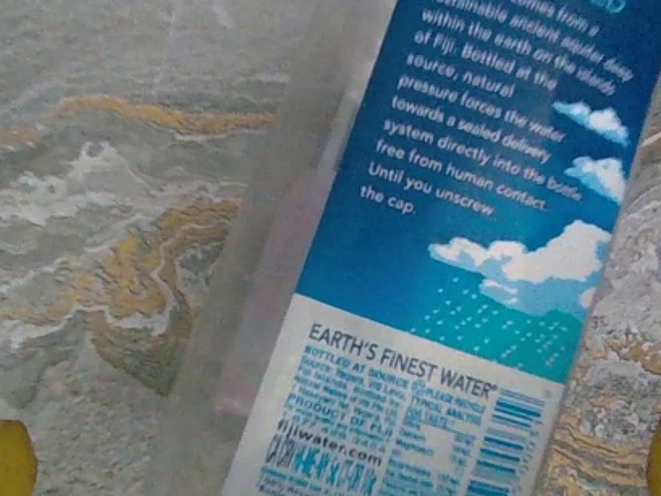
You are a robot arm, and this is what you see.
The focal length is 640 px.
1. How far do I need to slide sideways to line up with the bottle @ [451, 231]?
Right by 0.014 meters
